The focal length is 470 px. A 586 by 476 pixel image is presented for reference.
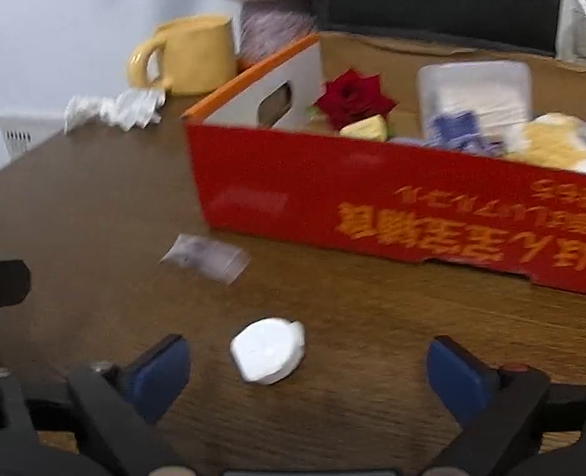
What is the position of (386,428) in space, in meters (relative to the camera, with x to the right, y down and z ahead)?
(0.036, 0.074, 0.167)

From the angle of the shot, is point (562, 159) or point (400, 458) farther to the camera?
point (562, 159)

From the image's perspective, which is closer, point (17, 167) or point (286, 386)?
point (286, 386)

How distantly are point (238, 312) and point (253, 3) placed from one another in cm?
43.7

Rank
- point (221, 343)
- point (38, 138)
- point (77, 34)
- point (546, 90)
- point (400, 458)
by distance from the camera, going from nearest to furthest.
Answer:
point (400, 458)
point (221, 343)
point (546, 90)
point (77, 34)
point (38, 138)

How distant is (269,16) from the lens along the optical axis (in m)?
0.522

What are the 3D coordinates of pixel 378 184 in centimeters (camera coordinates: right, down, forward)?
(4.1, -2.5, 21.8)

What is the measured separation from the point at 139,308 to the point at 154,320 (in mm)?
14

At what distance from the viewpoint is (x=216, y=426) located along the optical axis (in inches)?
6.80

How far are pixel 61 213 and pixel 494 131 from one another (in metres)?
0.336

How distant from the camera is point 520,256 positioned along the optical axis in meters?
0.212

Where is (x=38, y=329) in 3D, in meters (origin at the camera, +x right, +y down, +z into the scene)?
(-0.137, 0.049, 0.221)

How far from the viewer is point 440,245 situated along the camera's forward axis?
0.745ft

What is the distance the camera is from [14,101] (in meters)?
1.010

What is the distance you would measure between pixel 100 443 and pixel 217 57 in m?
0.490

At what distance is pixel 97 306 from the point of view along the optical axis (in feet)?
0.766

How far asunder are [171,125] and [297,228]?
236 mm

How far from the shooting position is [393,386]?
0.599ft

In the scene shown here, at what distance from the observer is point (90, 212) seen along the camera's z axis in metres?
0.313

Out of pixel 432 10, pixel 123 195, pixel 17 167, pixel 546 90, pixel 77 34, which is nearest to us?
pixel 123 195

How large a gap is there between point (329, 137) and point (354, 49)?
0.233 m

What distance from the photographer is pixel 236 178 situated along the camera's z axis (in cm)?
24.9
